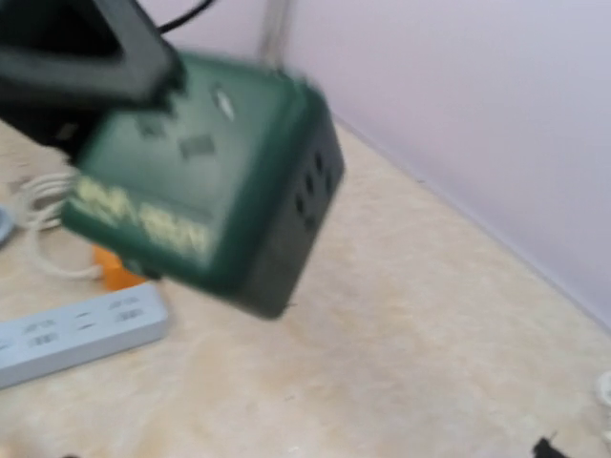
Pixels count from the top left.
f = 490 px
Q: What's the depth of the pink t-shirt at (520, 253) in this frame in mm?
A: The camera can't see the pink t-shirt from here.
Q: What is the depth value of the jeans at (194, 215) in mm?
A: I can't tell, because I don't see any jeans.
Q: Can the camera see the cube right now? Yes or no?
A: yes
